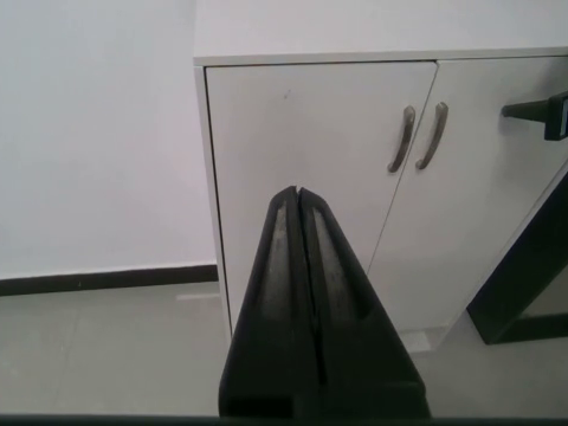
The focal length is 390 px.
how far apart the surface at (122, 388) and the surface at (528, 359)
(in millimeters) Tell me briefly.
Roughly 1014 mm.

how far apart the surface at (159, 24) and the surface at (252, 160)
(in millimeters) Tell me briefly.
Roughly 322 mm.

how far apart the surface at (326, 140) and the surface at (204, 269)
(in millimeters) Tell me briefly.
Roughly 687 mm.

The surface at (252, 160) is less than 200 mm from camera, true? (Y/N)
N.

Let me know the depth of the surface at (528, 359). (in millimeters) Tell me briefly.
1023 mm from the camera.

